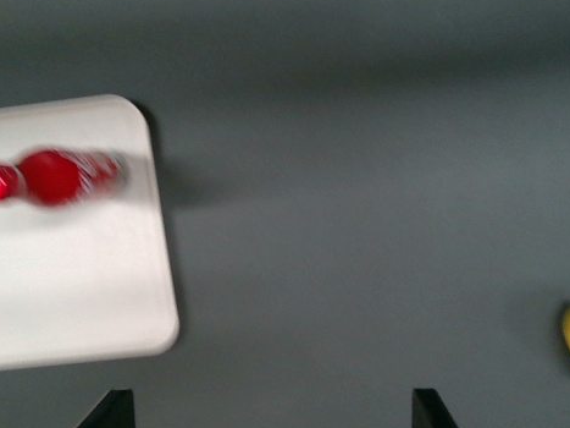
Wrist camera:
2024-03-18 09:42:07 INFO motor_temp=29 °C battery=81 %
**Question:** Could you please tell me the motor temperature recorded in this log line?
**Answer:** 29 °C

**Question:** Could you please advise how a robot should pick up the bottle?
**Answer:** Grip it gently around its middle.

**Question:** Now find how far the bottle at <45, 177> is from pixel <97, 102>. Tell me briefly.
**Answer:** Around 15.8 cm, point to point.

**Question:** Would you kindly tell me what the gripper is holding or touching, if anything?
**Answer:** Nothing; it appears to be empty.

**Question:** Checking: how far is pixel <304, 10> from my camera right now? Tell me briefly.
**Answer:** Estimated at 47.2 cm.

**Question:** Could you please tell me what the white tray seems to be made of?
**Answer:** Probably plastic.

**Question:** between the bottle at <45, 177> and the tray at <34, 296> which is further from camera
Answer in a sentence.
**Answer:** It would be the tray.

